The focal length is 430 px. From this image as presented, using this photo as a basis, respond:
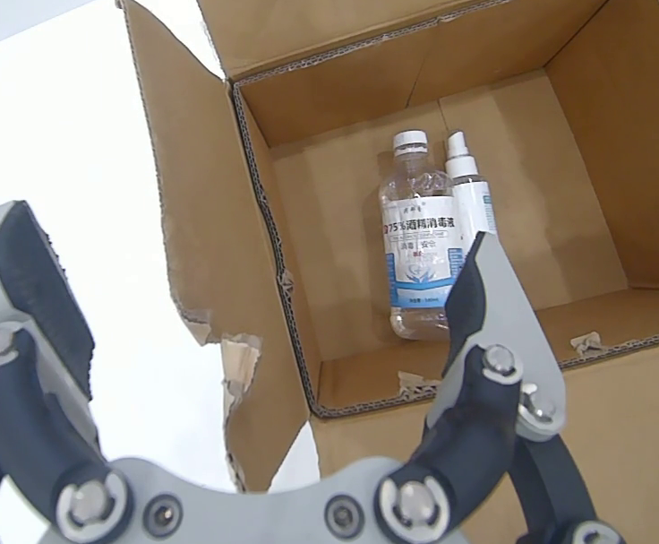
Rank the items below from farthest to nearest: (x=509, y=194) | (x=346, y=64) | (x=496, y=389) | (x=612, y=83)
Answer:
(x=509, y=194) → (x=612, y=83) → (x=346, y=64) → (x=496, y=389)

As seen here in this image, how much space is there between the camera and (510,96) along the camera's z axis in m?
0.435

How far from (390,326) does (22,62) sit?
1.721 feet

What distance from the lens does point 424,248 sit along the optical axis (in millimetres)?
370

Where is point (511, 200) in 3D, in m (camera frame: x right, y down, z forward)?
(0.174, -0.070, 0.433)

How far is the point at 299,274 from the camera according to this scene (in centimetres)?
41.6

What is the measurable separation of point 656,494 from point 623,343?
8.0 cm

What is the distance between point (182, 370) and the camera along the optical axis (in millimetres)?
438

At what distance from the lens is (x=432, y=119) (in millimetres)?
434

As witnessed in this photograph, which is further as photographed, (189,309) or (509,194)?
(509,194)

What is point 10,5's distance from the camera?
103.9cm

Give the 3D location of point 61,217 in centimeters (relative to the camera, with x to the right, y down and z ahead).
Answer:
(-30.1, -5.8, 43.7)

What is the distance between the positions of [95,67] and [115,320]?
0.965ft

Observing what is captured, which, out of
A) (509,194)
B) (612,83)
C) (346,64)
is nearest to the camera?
(346,64)

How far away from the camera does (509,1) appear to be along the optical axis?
11.25 inches

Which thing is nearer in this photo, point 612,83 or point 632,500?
point 632,500

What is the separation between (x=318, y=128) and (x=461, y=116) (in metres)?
0.144

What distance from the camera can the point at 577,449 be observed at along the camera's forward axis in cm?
25.7

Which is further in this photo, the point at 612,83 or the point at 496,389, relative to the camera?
the point at 612,83

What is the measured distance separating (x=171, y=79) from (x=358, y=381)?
242mm

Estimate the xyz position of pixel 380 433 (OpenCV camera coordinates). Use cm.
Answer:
(2.9, 9.3, 27.0)

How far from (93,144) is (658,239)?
546 millimetres

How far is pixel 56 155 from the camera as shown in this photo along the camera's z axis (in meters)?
0.437
